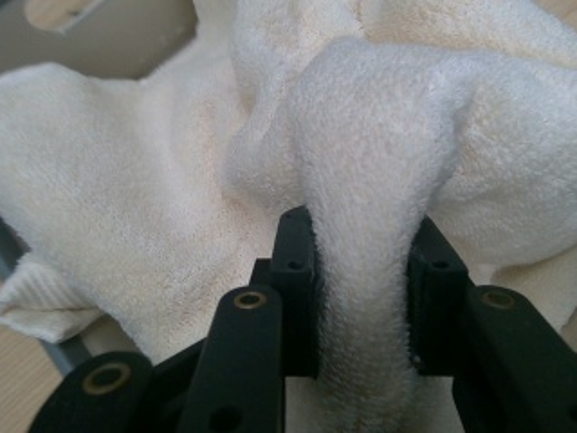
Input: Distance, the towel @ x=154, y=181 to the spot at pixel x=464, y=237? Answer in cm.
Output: 9.8 cm
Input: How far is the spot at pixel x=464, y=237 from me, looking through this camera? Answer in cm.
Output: 10.7 cm
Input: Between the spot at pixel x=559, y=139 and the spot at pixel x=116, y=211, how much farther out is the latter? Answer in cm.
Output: 3.1 cm
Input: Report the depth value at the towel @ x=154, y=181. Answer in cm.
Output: 13.2 cm
